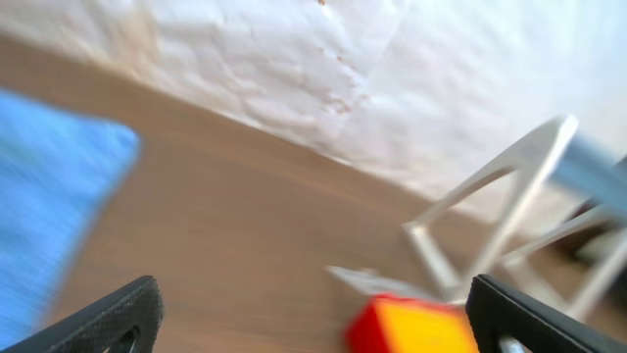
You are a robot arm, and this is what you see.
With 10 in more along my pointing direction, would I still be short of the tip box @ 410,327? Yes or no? no
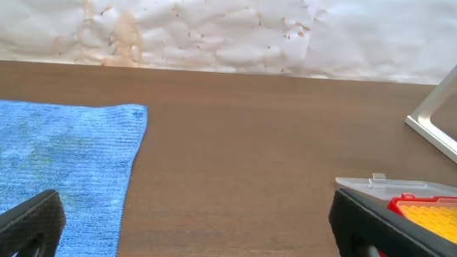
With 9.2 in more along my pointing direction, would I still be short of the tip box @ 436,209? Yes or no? no
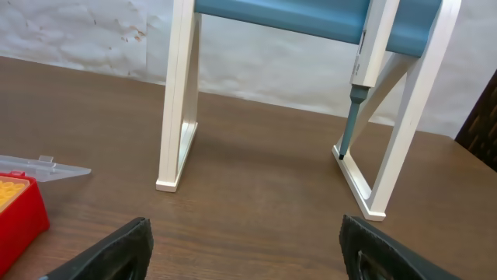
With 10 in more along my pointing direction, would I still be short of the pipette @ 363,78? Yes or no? no
